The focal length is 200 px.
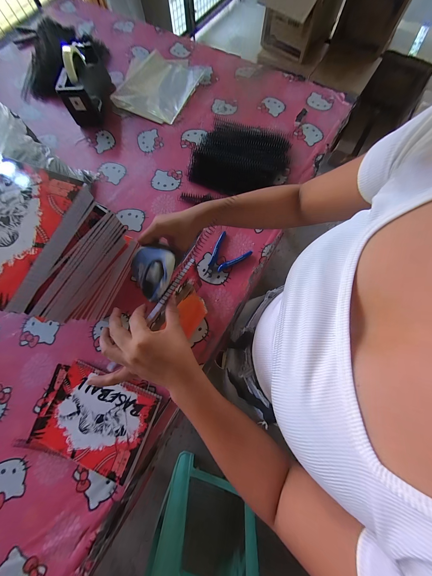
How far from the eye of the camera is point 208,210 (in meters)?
0.331

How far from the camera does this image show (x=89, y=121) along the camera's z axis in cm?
57.2

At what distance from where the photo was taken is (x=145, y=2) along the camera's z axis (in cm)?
132.6

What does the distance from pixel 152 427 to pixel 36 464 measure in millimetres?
224

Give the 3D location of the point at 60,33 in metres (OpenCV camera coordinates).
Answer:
(-0.489, -0.801, 0.622)

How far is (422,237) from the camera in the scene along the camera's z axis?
0.459 ft

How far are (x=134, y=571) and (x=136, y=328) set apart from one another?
1.608 meters

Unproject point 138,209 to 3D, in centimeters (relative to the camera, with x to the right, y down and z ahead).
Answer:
(-20.3, -20.4, 51.7)

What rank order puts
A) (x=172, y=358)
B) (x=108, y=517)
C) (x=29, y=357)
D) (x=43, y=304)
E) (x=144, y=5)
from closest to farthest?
(x=172, y=358), (x=43, y=304), (x=108, y=517), (x=29, y=357), (x=144, y=5)

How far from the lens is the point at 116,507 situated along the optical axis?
1.153 feet

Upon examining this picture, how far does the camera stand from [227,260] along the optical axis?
474mm

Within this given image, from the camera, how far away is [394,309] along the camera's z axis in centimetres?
14.1

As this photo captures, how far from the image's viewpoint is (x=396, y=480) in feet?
0.352

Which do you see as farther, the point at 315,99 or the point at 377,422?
the point at 315,99

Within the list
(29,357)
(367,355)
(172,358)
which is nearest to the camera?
(367,355)

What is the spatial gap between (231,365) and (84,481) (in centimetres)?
38.1

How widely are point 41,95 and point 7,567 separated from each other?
114.6cm

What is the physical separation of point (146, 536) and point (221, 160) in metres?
1.851

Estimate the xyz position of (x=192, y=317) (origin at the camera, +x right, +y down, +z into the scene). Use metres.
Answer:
(-0.053, 0.066, 0.448)

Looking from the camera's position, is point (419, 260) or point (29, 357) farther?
point (29, 357)

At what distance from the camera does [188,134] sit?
0.582 metres

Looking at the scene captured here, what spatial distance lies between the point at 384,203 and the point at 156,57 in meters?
0.936

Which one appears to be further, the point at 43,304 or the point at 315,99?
the point at 315,99
